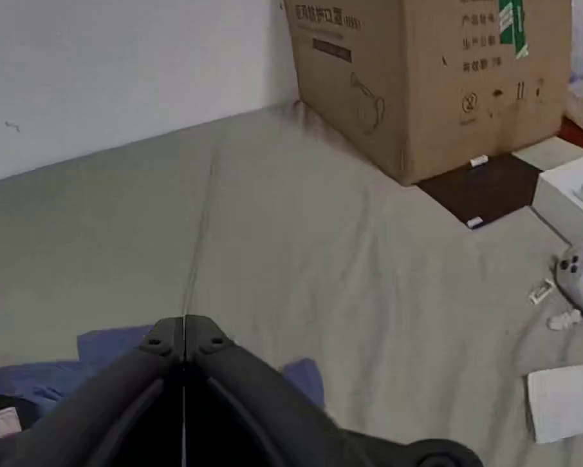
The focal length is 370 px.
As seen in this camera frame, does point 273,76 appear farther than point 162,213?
Yes

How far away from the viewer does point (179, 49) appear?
92.2 centimetres

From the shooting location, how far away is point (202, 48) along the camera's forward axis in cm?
94.4

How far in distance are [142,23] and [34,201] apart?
588mm

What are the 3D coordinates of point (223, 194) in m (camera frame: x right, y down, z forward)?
(-0.134, -0.076, 0.715)

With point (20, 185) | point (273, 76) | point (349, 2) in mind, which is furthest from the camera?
point (273, 76)

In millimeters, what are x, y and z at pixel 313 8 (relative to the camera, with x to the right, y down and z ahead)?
(83, -535, 784)

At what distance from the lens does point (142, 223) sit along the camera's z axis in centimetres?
65.5

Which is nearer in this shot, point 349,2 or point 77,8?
point 349,2

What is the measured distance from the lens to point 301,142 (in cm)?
86.9

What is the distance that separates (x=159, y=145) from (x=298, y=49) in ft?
1.640

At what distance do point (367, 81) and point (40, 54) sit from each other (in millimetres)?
890

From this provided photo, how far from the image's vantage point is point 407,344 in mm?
422

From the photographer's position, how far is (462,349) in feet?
1.334

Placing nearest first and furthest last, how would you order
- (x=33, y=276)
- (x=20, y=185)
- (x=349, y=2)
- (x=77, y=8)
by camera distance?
(x=33, y=276) < (x=349, y=2) < (x=77, y=8) < (x=20, y=185)

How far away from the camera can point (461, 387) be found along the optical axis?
0.369 m

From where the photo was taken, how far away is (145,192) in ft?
2.462

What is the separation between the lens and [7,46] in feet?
2.345

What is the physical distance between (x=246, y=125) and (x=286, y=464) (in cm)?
101.1

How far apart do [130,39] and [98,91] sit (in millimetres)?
188

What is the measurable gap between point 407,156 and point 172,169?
0.530 meters

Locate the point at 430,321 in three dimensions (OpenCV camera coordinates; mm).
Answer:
(178, 111, 443)
